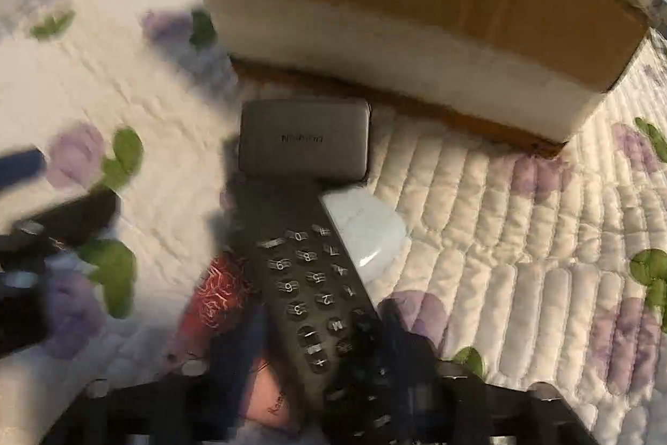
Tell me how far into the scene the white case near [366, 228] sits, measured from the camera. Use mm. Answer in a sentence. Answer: In this image, the depth of the white case near [366, 228] is roughly 152 millimeters.
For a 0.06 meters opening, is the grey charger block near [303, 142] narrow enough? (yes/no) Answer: Yes.
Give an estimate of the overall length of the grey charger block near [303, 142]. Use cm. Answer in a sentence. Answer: At full length, the grey charger block near [303, 142] measures close to 6.2 centimeters.
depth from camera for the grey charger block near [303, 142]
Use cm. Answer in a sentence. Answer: The grey charger block near [303, 142] lies at roughly 15.2 centimeters from the camera.
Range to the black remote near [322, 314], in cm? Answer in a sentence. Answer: The black remote near [322, 314] sits 12.1 centimeters from the camera.
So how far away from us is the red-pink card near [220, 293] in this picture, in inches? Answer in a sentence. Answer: The range from the camera to the red-pink card near [220, 293] is 5.3 inches.
